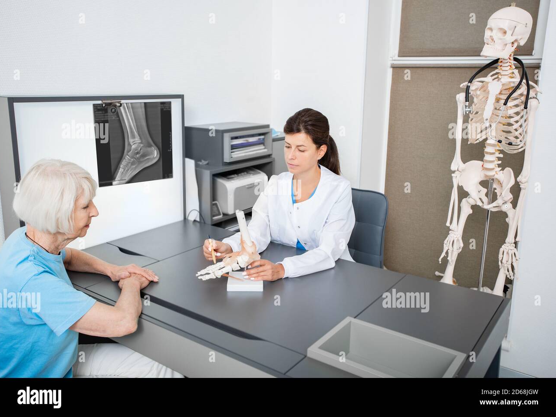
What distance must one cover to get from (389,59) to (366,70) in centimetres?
39

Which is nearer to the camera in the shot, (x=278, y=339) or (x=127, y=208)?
(x=278, y=339)

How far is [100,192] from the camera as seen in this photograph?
7.78 feet

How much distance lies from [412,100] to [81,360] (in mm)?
2700

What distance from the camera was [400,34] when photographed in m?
3.32

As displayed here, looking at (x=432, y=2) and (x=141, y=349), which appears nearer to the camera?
(x=141, y=349)

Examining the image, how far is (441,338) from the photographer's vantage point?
1.49 metres

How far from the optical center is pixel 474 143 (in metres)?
3.11

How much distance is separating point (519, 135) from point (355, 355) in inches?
60.2

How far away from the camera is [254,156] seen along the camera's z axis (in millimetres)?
2967

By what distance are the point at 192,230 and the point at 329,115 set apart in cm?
131

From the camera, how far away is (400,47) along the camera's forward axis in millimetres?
3334

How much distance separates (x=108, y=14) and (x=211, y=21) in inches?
30.0

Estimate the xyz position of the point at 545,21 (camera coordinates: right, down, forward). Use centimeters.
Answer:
(154, -108, 268)

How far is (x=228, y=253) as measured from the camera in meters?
2.11

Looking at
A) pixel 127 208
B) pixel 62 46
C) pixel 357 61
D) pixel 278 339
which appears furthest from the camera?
pixel 357 61

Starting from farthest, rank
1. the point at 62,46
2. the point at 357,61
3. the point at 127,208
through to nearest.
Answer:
1. the point at 357,61
2. the point at 127,208
3. the point at 62,46

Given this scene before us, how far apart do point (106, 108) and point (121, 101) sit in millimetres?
92

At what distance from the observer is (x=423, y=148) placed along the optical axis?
337 centimetres

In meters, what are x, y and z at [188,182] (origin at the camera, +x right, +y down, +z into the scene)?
(-0.55, -0.16, 2.83)

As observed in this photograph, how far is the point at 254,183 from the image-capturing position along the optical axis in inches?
116

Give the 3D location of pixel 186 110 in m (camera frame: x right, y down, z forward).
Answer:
(-0.56, -0.60, 2.85)

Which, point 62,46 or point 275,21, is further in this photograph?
point 275,21
